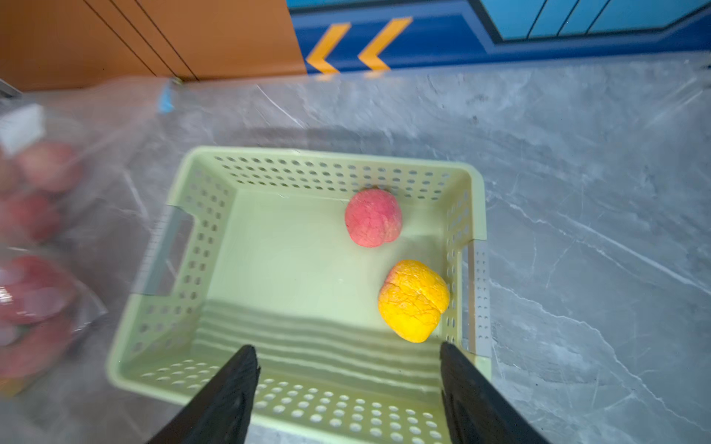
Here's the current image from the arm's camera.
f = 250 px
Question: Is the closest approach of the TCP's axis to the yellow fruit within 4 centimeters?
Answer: no

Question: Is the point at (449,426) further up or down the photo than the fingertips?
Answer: down

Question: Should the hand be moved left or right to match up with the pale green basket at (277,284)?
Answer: left

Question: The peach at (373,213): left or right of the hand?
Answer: right

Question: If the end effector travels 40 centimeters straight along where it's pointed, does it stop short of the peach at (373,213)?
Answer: no

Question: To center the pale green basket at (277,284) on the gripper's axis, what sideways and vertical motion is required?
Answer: left: 8.3 centimeters, down: 10.6 centimeters

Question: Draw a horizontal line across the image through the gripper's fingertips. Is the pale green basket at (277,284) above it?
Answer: yes

